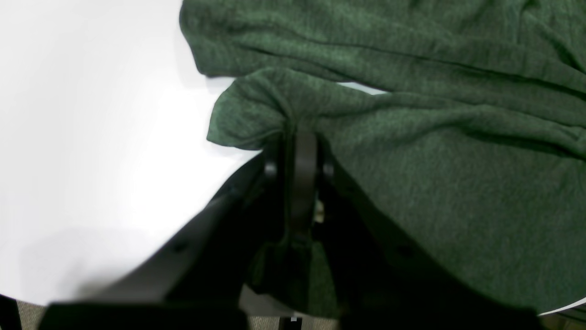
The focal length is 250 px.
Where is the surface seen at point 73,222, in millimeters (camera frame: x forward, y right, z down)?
(119, -109, 27)

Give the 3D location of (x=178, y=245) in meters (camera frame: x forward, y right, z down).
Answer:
(0.062, -0.030, 0.020)

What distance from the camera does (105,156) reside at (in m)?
0.121

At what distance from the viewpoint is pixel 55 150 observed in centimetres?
11.7

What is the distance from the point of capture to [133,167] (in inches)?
4.89

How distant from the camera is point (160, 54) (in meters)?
0.127

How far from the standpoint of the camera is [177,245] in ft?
0.204

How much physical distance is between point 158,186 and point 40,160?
0.053 m

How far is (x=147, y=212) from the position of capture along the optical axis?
127mm

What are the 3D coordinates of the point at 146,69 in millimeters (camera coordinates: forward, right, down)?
(125, -77, -50)

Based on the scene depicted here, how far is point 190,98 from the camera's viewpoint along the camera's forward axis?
0.429 ft

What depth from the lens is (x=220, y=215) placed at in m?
0.074

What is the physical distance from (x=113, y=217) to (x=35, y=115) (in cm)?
6.0

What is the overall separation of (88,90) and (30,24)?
0.041 metres

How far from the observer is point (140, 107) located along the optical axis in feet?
0.410

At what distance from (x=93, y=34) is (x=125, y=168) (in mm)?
68

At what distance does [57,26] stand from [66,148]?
59mm

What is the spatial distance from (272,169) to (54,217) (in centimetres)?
11.2
